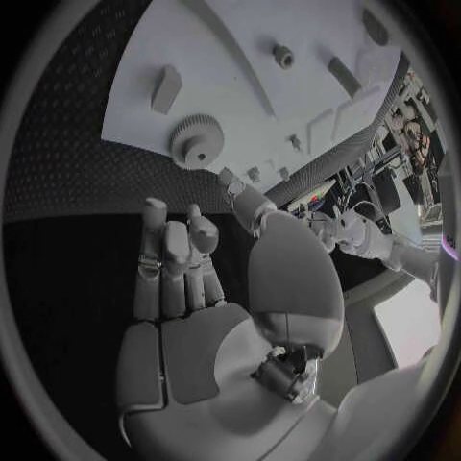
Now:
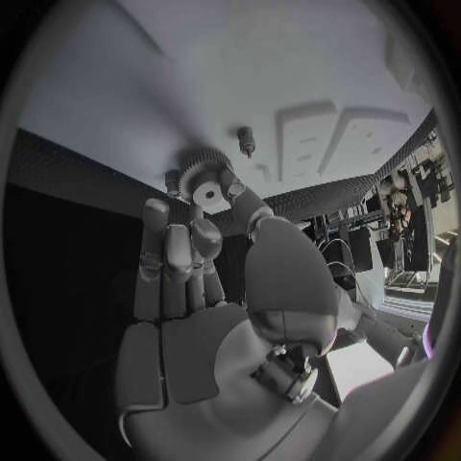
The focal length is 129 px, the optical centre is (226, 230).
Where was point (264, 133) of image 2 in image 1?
[300, 135]
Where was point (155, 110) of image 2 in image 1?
[256, 139]
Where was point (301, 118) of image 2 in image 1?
[317, 124]
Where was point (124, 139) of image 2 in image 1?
[235, 156]
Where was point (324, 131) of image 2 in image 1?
[329, 123]
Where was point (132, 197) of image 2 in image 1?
[216, 196]
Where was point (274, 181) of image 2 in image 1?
[305, 157]
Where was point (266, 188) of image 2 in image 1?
[300, 162]
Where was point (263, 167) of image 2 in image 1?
[299, 151]
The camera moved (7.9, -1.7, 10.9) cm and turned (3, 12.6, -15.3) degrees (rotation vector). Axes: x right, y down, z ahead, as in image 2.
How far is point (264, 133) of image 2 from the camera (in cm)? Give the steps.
In image 1: (300, 135)
Lens distortion: too large to triangulate
Estimated depth: about 10.3 cm
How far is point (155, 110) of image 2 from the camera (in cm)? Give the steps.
In image 1: (256, 139)
Lens distortion: too large to triangulate
Estimated depth: about 6.7 cm
